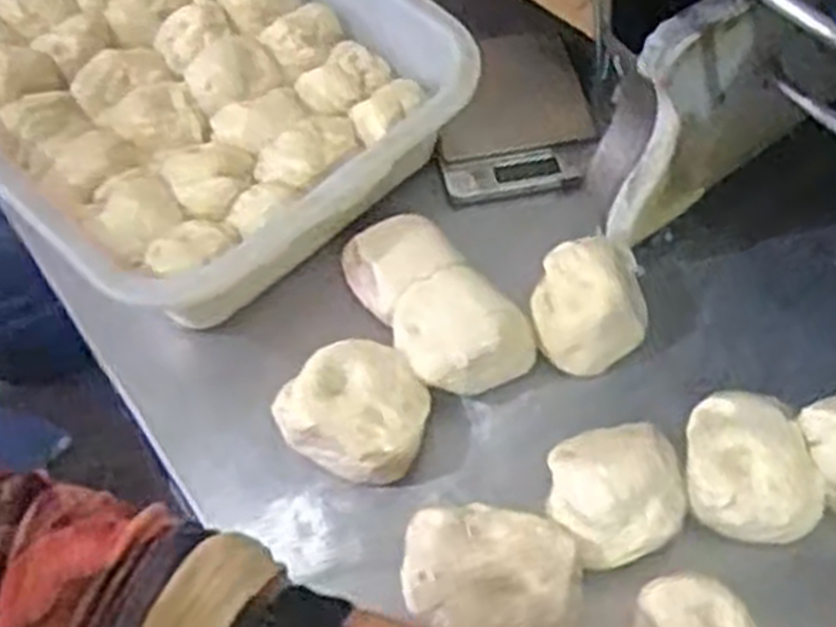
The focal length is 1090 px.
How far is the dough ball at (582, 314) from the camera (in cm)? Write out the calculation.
Edge pixels: (589, 236), (588, 377)
Physical size ≈ 7.9 cm
Apparent size = √((589 − 588)² + (377 − 236)²) = 141 px
Depth = focal length × physical size / apparent size = 1090 × 7.9 / 141 = 61.1 cm
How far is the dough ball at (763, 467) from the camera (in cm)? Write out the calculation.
Edge pixels: (755, 393), (755, 544)
Physical size ≈ 7.8 cm
Apparent size = 544 − 393 = 151 px
Depth = focal length × physical size / apparent size = 1090 × 7.8 / 151 = 56.3 cm
